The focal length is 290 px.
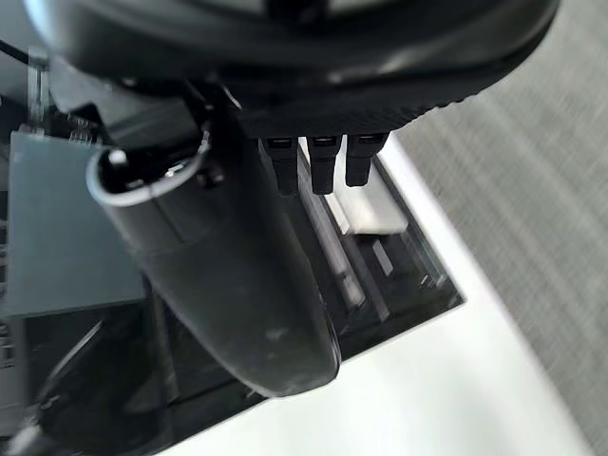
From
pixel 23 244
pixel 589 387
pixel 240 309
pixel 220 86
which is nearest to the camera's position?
pixel 220 86

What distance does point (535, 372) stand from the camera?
0.49 meters

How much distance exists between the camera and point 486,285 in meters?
0.57

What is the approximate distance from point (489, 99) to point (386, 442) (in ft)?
2.12

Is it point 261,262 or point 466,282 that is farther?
point 466,282

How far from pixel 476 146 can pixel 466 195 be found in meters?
0.10

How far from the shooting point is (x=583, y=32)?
1.548 feet

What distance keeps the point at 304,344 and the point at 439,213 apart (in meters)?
0.63

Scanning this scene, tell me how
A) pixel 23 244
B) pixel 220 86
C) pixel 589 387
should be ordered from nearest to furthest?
pixel 220 86 < pixel 23 244 < pixel 589 387

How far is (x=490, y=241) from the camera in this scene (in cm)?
58.1

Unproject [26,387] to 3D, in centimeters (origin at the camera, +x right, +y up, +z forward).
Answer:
(-15.4, -8.5, 15.2)

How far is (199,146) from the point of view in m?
0.05

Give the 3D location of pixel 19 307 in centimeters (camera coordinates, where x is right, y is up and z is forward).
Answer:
(-16.6, -4.3, 16.2)

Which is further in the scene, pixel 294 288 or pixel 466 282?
pixel 466 282

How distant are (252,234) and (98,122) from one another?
0.112 feet

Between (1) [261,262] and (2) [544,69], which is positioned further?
(2) [544,69]

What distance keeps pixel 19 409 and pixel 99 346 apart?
46 mm

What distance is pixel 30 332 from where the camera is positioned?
16.3 cm

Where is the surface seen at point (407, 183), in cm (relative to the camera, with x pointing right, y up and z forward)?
(21.8, 10.6, 62.3)

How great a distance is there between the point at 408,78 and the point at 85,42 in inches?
1.97

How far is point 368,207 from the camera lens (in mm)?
465

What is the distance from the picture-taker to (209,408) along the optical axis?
0.20 meters

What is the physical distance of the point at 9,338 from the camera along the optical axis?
0.16 meters
